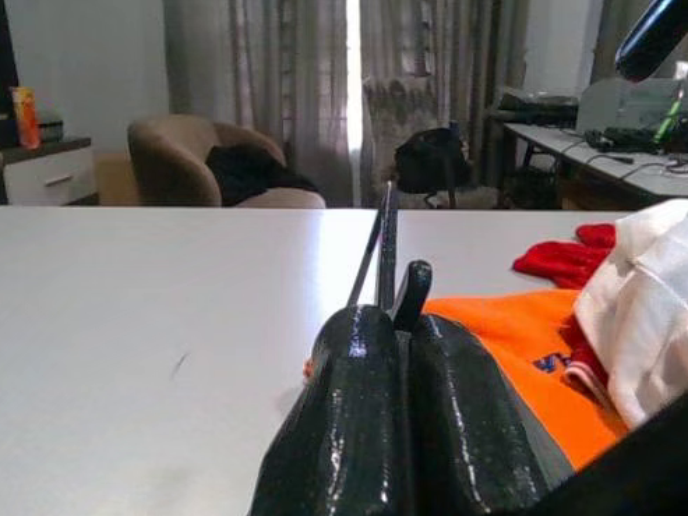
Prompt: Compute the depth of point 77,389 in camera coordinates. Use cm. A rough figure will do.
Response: Around 32 cm.

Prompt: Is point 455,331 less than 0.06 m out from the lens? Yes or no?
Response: No.

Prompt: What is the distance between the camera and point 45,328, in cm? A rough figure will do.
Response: Around 40 cm.

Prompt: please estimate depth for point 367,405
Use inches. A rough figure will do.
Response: Around 3 in.

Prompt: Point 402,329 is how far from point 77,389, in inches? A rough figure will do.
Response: Around 11 in.

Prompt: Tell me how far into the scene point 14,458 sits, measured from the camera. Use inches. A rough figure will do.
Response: Around 10 in.

